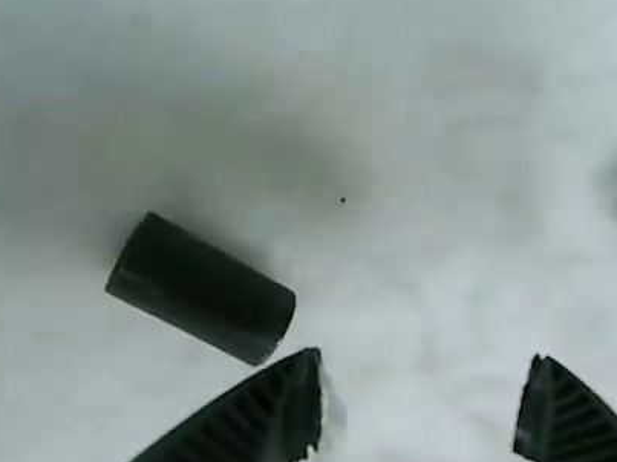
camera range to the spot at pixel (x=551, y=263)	16.3 cm
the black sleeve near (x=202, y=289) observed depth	12.9 cm
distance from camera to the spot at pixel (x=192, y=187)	14.0 cm
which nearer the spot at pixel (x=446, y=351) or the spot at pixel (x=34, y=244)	the spot at pixel (x=34, y=244)
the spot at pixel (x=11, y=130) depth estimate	13.1 cm
